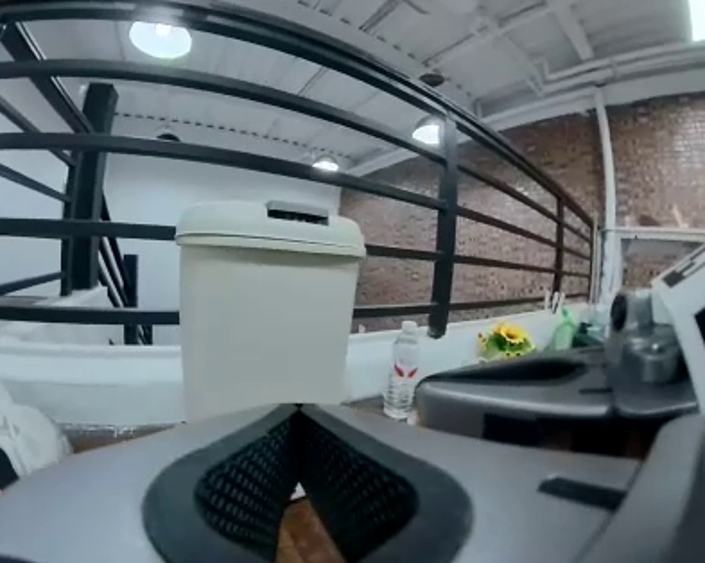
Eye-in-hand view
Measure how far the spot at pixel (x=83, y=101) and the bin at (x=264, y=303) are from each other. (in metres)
1.868 metres
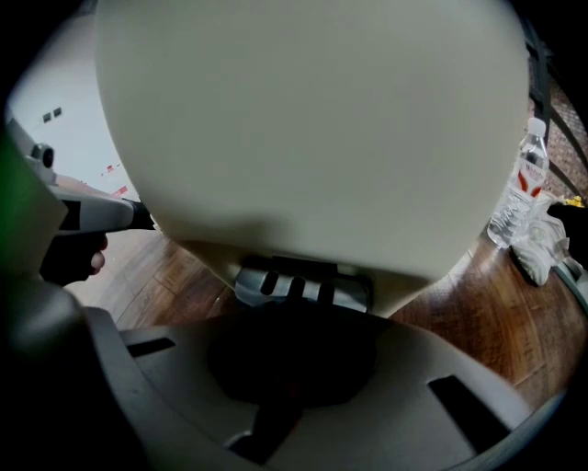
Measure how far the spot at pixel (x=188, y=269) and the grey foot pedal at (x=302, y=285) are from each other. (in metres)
0.188 metres
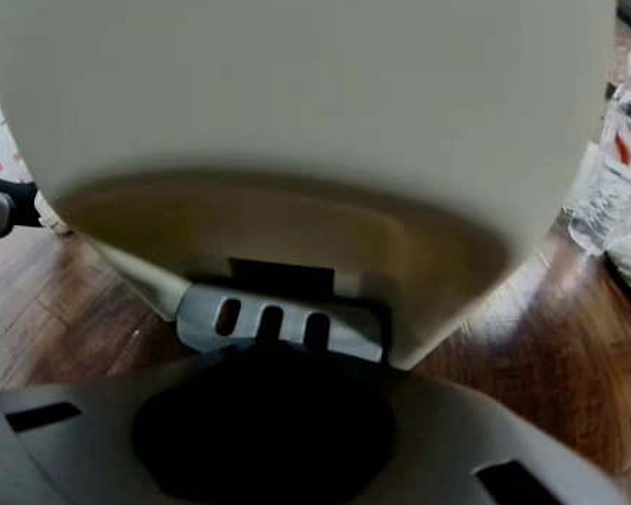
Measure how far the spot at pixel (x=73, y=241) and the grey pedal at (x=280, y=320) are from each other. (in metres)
0.312 metres
